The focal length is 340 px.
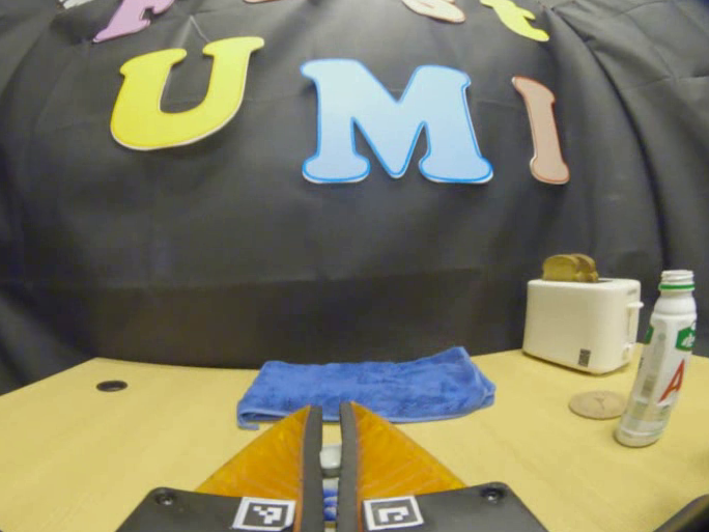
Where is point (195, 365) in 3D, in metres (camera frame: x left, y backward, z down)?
(0.316, -0.582, 0.229)

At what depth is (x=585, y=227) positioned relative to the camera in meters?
0.662

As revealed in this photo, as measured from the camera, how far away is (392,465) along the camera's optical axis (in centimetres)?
8.9

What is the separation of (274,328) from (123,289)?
32.0 centimetres

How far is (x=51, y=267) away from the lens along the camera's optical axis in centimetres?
50.4

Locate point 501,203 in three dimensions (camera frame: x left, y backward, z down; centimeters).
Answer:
(-30.6, -62.9, -14.4)

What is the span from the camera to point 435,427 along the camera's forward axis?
367mm

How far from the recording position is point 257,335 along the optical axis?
1.906 ft

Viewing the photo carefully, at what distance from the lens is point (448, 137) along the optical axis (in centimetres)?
61.5

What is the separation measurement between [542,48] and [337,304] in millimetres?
1039

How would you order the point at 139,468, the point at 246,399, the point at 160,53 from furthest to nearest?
the point at 160,53, the point at 246,399, the point at 139,468

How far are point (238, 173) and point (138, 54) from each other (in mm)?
518

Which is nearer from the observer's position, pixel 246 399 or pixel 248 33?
pixel 246 399

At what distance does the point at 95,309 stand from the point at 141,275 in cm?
15.8

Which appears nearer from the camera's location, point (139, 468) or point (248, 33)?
point (139, 468)

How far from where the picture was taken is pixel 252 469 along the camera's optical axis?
8.2 centimetres

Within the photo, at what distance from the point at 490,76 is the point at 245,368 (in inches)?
36.83

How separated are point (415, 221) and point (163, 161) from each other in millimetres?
511

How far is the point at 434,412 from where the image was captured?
0.392 meters

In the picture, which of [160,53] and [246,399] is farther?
[160,53]

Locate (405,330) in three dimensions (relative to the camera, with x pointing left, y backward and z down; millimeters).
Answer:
(-98, -608, 137)

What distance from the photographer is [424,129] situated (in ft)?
2.004

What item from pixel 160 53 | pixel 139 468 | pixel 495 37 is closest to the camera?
pixel 139 468
